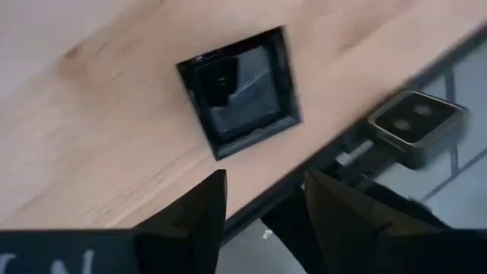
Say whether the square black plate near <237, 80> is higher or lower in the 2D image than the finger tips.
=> The square black plate near <237, 80> is higher in the 2D image.
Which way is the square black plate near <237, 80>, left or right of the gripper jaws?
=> Looks like left.
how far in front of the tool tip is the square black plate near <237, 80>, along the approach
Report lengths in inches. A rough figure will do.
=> 2 in ahead.
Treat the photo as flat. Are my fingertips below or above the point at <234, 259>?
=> In the photo, the fingertips are above the point at <234, 259>.
